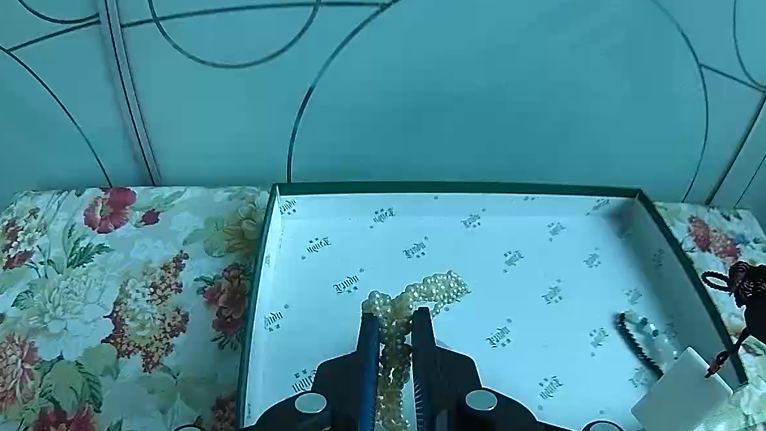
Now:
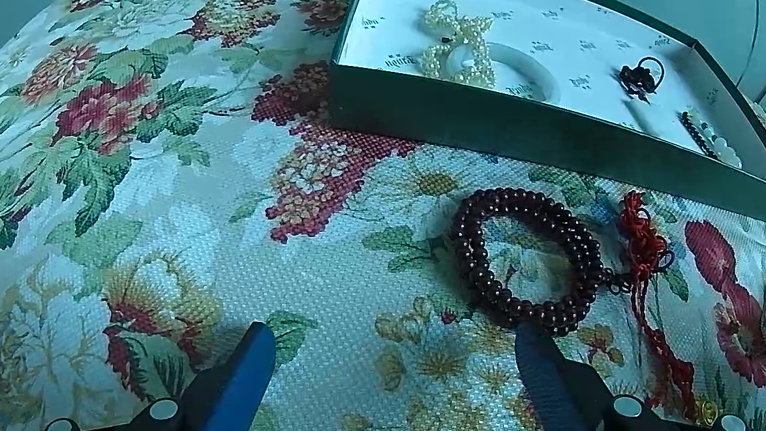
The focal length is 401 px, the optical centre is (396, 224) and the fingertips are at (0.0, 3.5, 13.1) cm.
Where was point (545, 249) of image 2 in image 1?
out of view
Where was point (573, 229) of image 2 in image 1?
out of view
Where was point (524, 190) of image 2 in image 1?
out of view
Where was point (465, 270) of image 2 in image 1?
out of view
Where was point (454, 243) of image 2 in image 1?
out of view
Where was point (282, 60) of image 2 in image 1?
[199, 394]
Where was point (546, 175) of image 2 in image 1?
out of view
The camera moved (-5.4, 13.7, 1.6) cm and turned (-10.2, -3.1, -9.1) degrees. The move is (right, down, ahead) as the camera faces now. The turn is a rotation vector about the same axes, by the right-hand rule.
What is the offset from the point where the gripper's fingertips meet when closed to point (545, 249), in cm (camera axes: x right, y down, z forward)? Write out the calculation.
Match in image 1: out of view, so can't triangulate
Estimated depth: about 15.9 cm
Right of the camera: about 6.2 cm
Down from the camera: about 1.0 cm
From the fingertips = (right, down, depth) - fingertips = (6.2, 1.0, 15.9) - (0.0, 3.5, 13.1) = (6.2, -2.5, 2.8) cm
Between the fingers? no
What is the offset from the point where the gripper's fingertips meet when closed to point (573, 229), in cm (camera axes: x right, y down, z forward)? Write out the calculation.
Match in image 1: out of view, so can't triangulate
Estimated depth: about 15.6 cm
Right of the camera: about 7.4 cm
Down from the camera: about 0.2 cm
From the fingertips = (right, down, depth) - fingertips = (7.4, 0.2, 15.6) - (0.0, 3.5, 13.1) = (7.4, -3.3, 2.5) cm
Between the fingers? no
